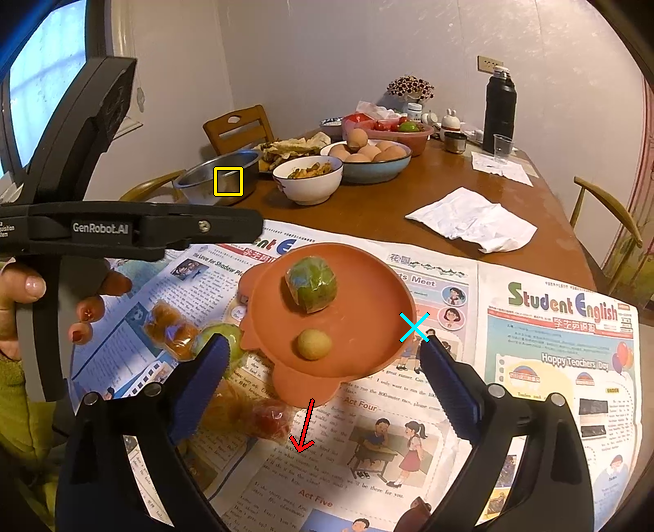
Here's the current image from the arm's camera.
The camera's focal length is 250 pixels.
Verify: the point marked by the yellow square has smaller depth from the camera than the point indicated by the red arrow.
No.
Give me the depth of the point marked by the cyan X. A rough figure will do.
0.18 metres.
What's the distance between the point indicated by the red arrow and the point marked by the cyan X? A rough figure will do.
0.12 metres.
